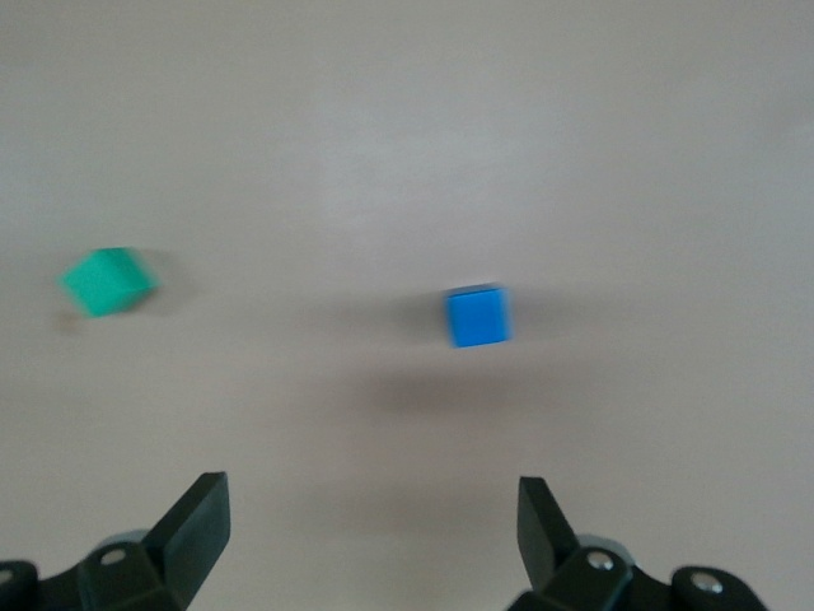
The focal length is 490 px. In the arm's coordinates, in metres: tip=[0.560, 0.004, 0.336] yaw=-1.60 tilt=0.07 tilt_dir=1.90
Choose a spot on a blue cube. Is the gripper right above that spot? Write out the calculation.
Blue cube: pixel (476, 308)
Going straight down, the gripper lands at: (419, 318)
Offset right in the image ≈ 0.054 m
Offset up in the image ≈ 0.017 m
Image right, in the arm's axes = (cos(yaw), sin(yaw)) = (cos(-1.60), sin(-1.60)) = (-0.029, -1.000)
Image up, in the arm's axes = (-sin(yaw), cos(yaw)) = (1.000, -0.029)
Move = offset right × image right + offset up × image up = 0.054 × (-0.029, -1.000) + 0.017 × (1.000, -0.029) = (0.015, -0.054) m
New position = tip + move = (0.560, 0.004) + (0.015, -0.054) = (0.575, -0.050) m
Distance to move = √(0.015² + (-0.054)²) = 0.056 m
Lined up (within 0.02 m)? 0.056 ≥ 0.02, so no
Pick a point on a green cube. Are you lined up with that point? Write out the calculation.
Green cube: pixel (111, 279)
Going straight down, the gripper lands at: (419, 318)
Offset right in the image ≈ -0.285 m
Offset up in the image ≈ 0.048 m
Image right, in the arm's axes = (cos(yaw), sin(yaw)) = (cos(-1.60), sin(-1.60)) = (-0.029, -1.000)
Image up, in the arm's axes = (-sin(yaw), cos(yaw)) = (1.000, -0.029)
Move = offset right × image right + offset up × image up = -0.285 × (-0.029, -1.000) + 0.048 × (1.000, -0.029) = (0.056, 0.284) m
New position = tip + move = (0.560, 0.004) + (0.056, 0.284) = (0.616, 0.288) m
Distance to move = √(0.056² + 0.284²) = 0.289 m
Lined up (within 0.02 m)? 0.289 ≥ 0.02, so no
